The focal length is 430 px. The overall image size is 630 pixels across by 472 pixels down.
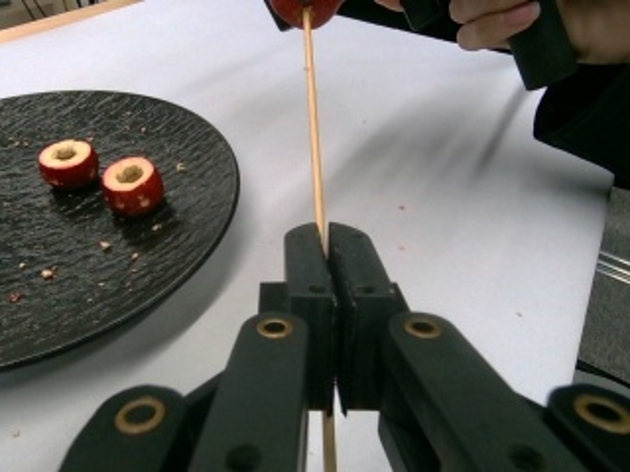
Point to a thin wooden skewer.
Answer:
[314,126]

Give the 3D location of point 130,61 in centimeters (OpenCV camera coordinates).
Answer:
(-16.3, -15.4, 36.4)

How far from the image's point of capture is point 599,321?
1.040 meters

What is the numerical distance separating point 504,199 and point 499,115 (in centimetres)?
10.9

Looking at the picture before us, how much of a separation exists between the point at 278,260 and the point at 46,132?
0.570ft

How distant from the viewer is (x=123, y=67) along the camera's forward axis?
0.355 metres

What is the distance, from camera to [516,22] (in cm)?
20.6

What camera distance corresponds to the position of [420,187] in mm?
265

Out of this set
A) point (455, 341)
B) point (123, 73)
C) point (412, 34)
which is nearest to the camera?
point (455, 341)

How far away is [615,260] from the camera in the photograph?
118.6 cm

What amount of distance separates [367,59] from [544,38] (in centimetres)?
20.9

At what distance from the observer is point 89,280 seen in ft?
0.580

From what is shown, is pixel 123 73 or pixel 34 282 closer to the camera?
pixel 34 282

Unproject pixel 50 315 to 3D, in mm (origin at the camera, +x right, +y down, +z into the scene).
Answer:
(-104, 31, 158)

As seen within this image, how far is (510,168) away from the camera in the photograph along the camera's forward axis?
28.7cm

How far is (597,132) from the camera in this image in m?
0.242

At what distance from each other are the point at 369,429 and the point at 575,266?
143 millimetres

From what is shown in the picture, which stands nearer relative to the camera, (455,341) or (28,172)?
(455,341)
